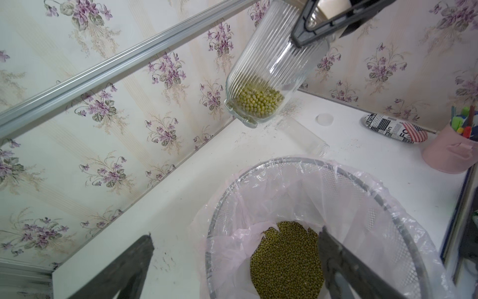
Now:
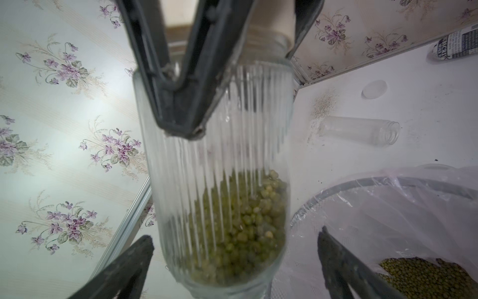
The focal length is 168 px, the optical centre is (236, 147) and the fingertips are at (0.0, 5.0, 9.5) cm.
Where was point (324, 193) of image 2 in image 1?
[289, 159]
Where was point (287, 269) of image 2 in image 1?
[239, 194]
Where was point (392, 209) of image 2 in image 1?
[320, 186]
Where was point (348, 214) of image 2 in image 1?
[296, 177]
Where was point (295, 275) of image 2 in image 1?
[241, 203]
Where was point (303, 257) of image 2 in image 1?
[252, 193]
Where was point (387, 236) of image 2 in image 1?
[298, 203]
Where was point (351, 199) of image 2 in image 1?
[306, 169]
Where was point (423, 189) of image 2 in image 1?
[345, 177]
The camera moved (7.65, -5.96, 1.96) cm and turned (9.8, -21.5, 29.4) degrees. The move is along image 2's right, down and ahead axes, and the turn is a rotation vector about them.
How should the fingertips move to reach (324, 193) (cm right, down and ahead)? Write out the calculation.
Match in image 1: (289, 159)
Lens distortion: small
Corrected for the turn = (289, 159) rotated by (-9.8, 21.5, -29.4) degrees = (378, 140)
Disparity in x = 378 - 324 = 54 px
Pixels from centre = 378 - 236 = 142 px
Depth = (focal length * move right - pixels from centre * move ahead) / disparity = (168 * 7.65 - 142 * 1.96) / 54 = (1285.2 - 278.32) / 54 = 1006.88 / 54 = 18.6 cm
Right of the camera ≈ 9.7 cm
Down from the camera ≈ 4.9 cm
Offset = (right, down, depth) - fingertips = (9.7, 4.9, 18.6) - (0.0, 5.0, 9.5) = (9.7, -0.1, 9.1) cm
Would the fingertips close on that exact spot? no
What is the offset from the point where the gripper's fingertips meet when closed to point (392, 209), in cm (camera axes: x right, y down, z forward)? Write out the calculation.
Match in image 1: (320, 186)
Lens distortion: small
Corrected for the turn = (320, 186) rotated by (-9.8, 21.5, -29.4) degrees = (449, 150)
Disparity in y = 150 - 209 = -59 px
Pixels from centre = 150 - 147 = 3 px
Depth = (focal length * move down - pixels from centre * move ahead) / disparity = (168 * (-5.96) - 3 * 1.96) / (-59) = (-1001.28 - 5.88) / (-59) = -1007.16 / (-59) = 17.1 cm
Right of the camera ≈ 16.0 cm
Down from the camera ≈ 5.9 cm
Offset = (right, down, depth) - fingertips = (16.0, 5.9, 17.1) - (0.0, 5.0, 9.5) = (16.0, 0.9, 7.6) cm
Would the fingertips close on that exact spot? no
